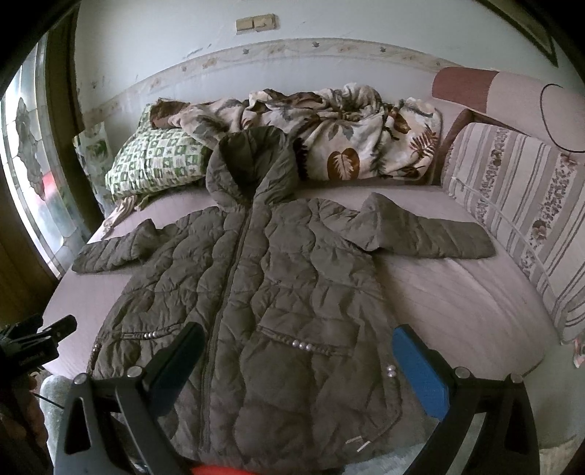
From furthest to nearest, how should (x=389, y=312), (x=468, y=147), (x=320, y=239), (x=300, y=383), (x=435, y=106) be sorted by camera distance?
(x=435, y=106) → (x=468, y=147) → (x=320, y=239) → (x=389, y=312) → (x=300, y=383)

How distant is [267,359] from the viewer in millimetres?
272

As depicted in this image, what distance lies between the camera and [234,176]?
646mm

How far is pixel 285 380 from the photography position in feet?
0.823

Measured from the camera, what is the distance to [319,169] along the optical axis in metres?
0.709

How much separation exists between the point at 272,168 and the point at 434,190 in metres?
0.597

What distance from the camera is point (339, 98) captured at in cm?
69.4

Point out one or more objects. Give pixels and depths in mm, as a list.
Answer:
- bed (456, 299): 347 mm

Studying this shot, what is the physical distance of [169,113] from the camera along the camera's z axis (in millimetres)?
674

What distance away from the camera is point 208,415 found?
0.215 metres

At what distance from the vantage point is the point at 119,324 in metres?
0.310

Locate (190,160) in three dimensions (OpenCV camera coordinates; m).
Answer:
(-0.345, -0.315, 0.626)

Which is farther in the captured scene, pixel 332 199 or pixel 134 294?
pixel 332 199

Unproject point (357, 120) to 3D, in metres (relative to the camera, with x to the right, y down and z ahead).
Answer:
(0.233, -0.518, 0.715)

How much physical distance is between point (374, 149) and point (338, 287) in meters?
0.531

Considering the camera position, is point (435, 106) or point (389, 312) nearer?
point (389, 312)

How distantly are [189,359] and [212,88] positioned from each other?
1.081 meters

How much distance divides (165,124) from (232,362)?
86.4cm
